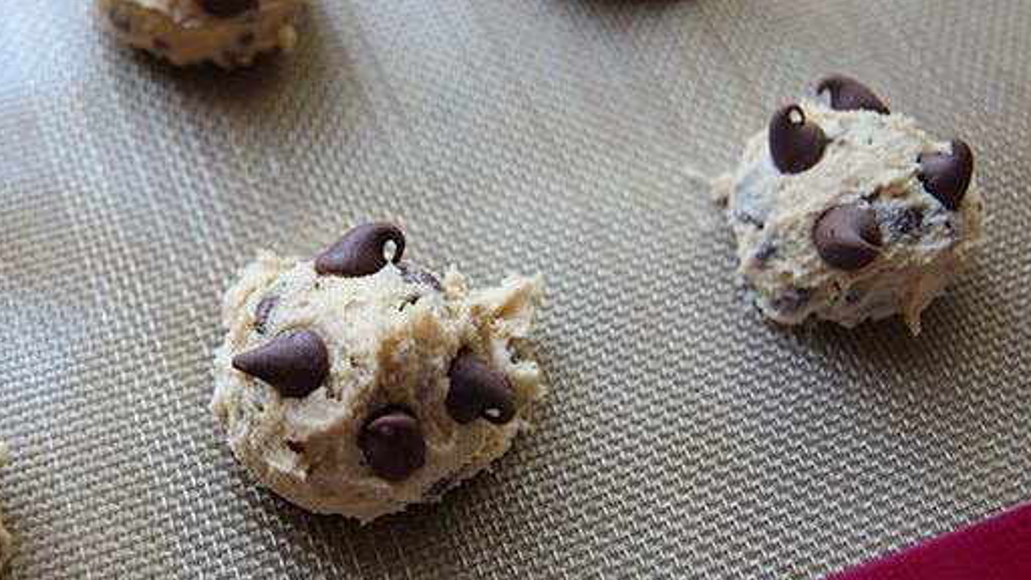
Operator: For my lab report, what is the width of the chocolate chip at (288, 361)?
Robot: 0.8cm
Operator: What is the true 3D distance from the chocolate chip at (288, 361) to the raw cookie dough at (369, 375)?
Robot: 1.0cm
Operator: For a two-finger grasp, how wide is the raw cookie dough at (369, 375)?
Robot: 4.0cm
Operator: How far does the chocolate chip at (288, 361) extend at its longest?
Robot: 1.2cm
